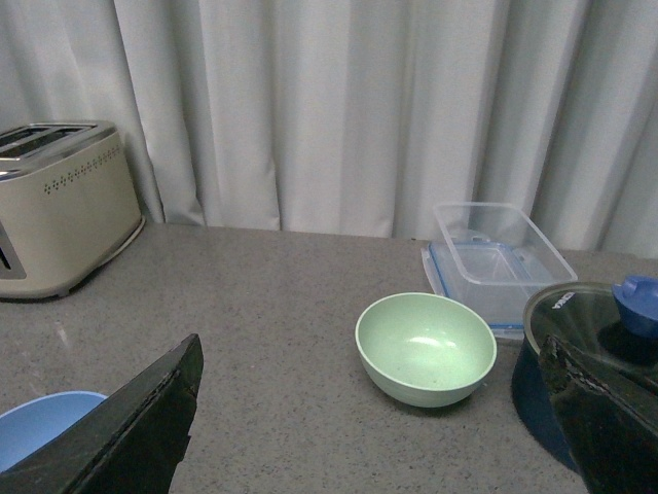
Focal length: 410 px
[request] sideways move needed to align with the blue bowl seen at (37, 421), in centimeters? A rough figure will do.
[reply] 24 left
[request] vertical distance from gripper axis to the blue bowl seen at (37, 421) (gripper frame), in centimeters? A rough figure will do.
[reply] 21 down
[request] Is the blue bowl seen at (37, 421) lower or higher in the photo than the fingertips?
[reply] lower
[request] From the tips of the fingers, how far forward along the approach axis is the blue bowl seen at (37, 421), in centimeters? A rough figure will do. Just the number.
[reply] 14
